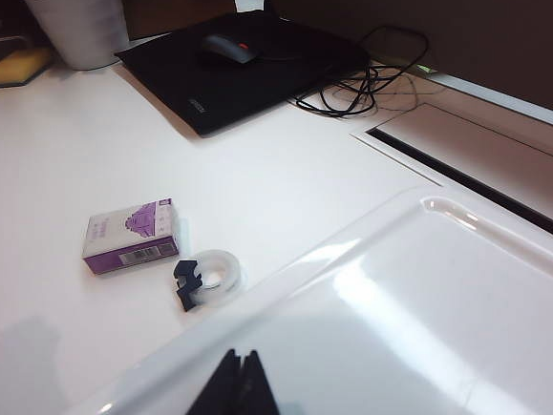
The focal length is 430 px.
> For the log: distance between the surface at x=211, y=67 and the surface at x=398, y=300?
[a] 0.471 metres [b] 0.994 metres [c] 0.106 metres [d] 0.223 metres
[a]
> How far apart, point to point, are the white pot located at x=74, y=15 and the mouse located at x=229, y=49?
[a] 0.140 metres [b] 0.293 metres
[b]
> Tell me how far it is between the surface at x=76, y=238 and the tape roll located at x=212, y=273.
[a] 0.708 metres [b] 1.467 metres [c] 0.342 metres [d] 0.165 metres
[d]
> Report the depth value at the white pot located at x=74, y=15.
[a] 1.570 metres [b] 3.421 metres [c] 0.721 metres [d] 7.454 metres
[c]
> Estimate how far from the lens the tape roll located at x=212, y=273 is.
[a] 0.339 metres [b] 0.181 metres
[a]
> Roughly how much farther back than the surface at x=398, y=300 is the mouse located at x=229, y=49?
[a] 0.203 metres [b] 0.327 metres
[b]
